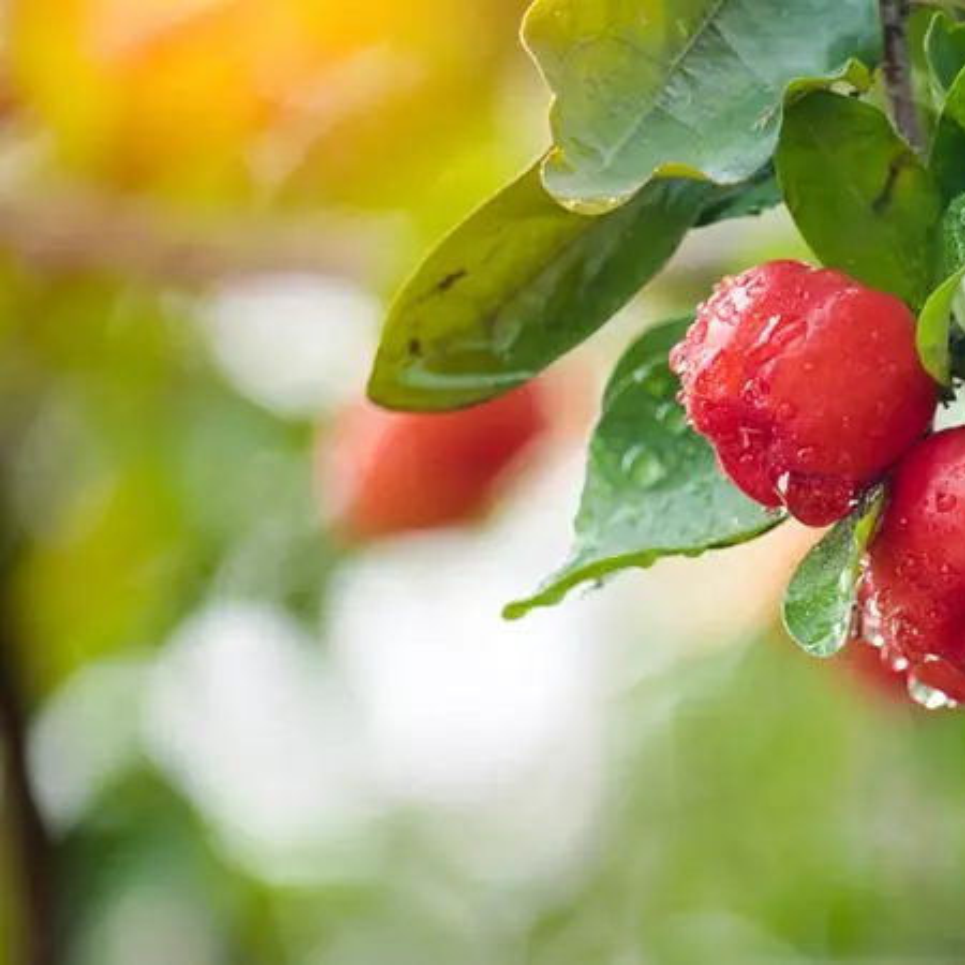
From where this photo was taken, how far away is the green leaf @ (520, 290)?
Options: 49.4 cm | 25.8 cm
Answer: 25.8 cm
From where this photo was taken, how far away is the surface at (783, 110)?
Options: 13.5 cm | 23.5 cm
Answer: 23.5 cm
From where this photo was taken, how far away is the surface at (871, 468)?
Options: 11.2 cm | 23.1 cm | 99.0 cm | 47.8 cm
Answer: 23.1 cm
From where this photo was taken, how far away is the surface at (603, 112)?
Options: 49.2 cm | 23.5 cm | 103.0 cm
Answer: 23.5 cm
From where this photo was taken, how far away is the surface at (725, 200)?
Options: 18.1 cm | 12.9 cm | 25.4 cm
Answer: 25.4 cm
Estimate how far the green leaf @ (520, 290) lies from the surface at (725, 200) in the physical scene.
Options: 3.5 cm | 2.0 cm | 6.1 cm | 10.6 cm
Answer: 2.0 cm
